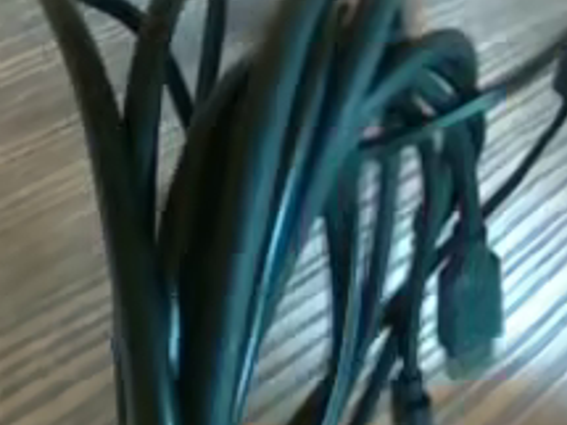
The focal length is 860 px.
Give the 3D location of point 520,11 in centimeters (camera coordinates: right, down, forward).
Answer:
(9.1, -7.9, 34.6)

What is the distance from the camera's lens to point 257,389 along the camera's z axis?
277 mm

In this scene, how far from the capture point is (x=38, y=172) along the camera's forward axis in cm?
22.4

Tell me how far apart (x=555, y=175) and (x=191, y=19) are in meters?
0.184

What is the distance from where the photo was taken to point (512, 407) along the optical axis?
14.24 inches

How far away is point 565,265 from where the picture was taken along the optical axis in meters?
0.376

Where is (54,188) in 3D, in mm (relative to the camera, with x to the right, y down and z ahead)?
(-63, -6, 228)

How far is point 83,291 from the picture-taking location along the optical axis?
9.27 inches

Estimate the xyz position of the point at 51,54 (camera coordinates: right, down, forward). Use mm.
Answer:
(-63, -43, 224)

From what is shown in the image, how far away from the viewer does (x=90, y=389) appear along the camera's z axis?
23.9cm

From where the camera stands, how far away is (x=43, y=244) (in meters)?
0.227

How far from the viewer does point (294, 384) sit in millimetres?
288

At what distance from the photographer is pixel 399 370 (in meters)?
0.314

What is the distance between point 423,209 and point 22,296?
0.491 feet
